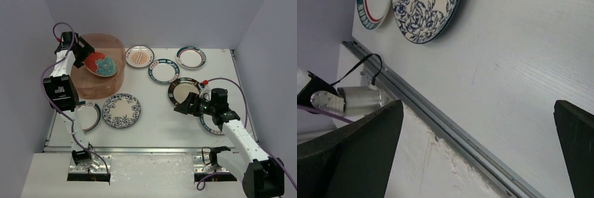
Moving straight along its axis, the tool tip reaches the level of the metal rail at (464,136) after four inches.
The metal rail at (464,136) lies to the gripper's left.
